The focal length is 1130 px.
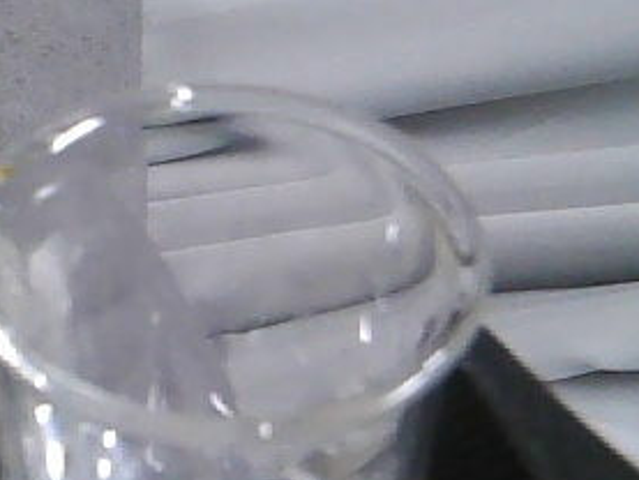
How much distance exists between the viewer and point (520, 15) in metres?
0.628

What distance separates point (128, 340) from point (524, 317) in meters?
0.472

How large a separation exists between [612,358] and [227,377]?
449 millimetres

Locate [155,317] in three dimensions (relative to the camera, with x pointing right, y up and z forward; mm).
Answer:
(-20, -9, 138)

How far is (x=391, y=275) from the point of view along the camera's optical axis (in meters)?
0.145

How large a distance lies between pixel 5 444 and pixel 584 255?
1.698 feet

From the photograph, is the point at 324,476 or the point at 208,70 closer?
the point at 324,476

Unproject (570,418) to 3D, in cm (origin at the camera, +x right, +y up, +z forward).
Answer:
(2.1, -1.4, 9.8)

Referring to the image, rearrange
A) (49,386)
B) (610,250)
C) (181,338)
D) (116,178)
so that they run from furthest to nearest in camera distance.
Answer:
(610,250) > (181,338) > (116,178) > (49,386)

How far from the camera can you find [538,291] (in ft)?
1.992

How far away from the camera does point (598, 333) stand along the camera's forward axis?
1.876 feet

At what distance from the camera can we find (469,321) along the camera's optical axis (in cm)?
11.8

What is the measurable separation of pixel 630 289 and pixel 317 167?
0.469 m

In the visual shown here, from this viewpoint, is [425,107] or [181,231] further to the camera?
[425,107]

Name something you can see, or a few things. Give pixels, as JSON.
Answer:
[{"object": "tipped beaker", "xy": [217, 361]}]

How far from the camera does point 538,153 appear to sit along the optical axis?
0.619m

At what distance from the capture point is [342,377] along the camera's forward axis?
0.145m

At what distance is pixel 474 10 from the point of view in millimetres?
637
